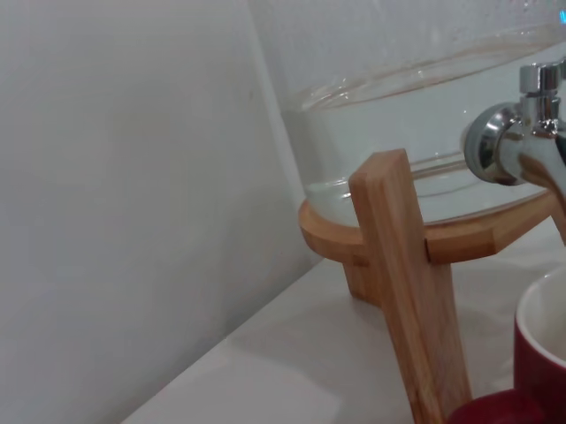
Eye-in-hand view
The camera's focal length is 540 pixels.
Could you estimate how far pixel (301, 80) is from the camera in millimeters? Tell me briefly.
Roughly 270 mm from the viewpoint.
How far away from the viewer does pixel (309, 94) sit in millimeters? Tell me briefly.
Maybe 268 mm.
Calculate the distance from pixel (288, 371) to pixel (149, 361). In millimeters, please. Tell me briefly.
102 mm or so.
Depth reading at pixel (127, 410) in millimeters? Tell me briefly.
Looks like 366 mm.
